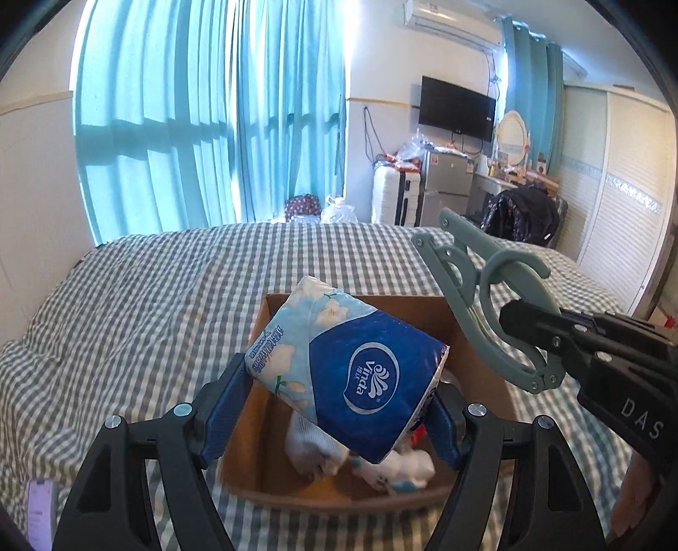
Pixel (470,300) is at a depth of 14.9 centimetres.
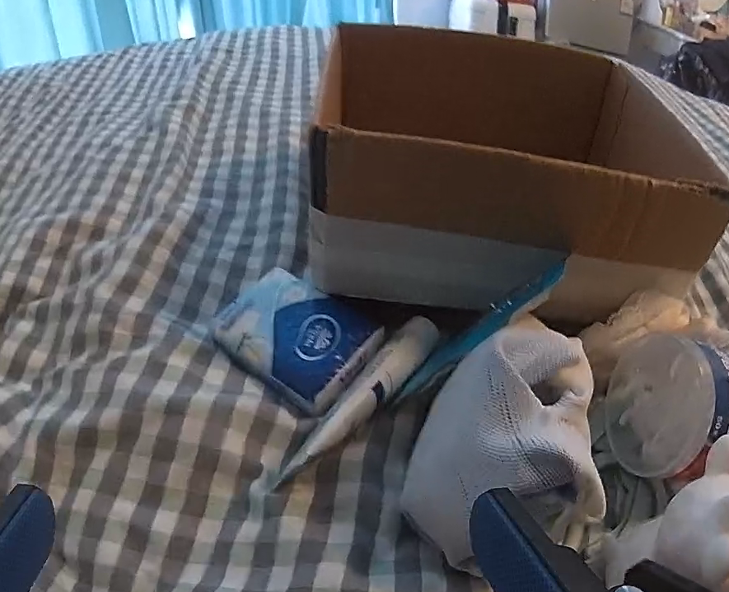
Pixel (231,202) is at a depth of 34.6 centimetres.
